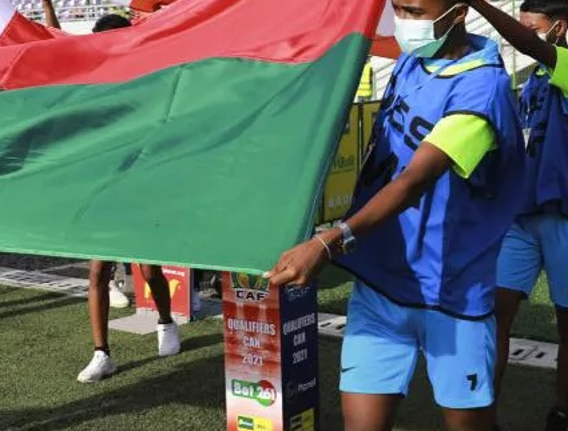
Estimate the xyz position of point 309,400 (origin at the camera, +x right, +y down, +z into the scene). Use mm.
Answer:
(100, 778, 4382)

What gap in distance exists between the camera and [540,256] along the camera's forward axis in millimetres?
4333

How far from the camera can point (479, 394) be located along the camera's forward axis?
294 cm

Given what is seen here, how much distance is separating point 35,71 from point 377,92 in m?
13.1

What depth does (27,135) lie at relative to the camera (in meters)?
3.30

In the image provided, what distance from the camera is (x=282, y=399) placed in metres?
4.17

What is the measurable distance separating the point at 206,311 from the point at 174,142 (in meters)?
3.93

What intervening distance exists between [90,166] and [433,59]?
108cm

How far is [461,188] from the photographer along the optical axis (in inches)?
113

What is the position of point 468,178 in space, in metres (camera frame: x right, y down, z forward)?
(0.48, -0.10, 2.77)

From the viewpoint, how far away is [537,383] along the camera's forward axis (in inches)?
210

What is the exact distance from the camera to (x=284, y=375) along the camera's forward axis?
4.20 metres

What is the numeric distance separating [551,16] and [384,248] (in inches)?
69.7

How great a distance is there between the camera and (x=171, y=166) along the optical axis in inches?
117

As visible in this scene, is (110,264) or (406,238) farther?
(110,264)

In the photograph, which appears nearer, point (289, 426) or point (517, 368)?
point (289, 426)

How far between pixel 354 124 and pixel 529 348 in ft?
14.6

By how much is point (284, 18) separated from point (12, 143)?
988 millimetres

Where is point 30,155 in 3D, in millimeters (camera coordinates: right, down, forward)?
(-831, -196, 3273)

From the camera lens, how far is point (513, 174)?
2918 mm

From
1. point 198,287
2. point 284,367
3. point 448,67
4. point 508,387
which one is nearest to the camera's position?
point 448,67

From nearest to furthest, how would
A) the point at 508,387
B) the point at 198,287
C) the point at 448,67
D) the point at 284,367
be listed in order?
the point at 448,67 < the point at 284,367 < the point at 508,387 < the point at 198,287

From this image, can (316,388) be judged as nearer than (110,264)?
Yes
